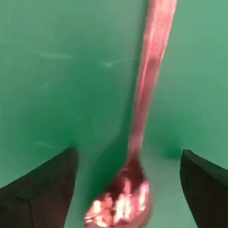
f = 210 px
Across and up/down, how far is the copper spoon seen at column 123, row 198 from where the TCP is pointing? No need to be exact. Write numbers in words. -> left by zero centimetres; down by two centimetres
